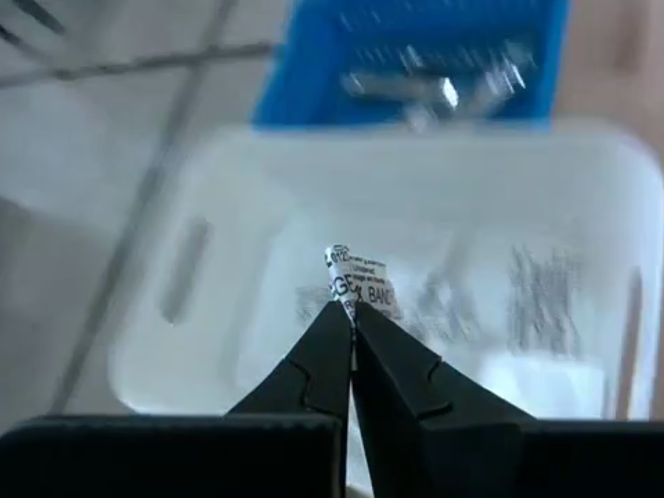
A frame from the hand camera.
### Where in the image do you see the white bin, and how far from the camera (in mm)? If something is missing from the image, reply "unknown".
(638, 220), 141mm

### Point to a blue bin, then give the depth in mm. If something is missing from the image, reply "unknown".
(418, 62), 276mm

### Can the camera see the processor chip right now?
No.

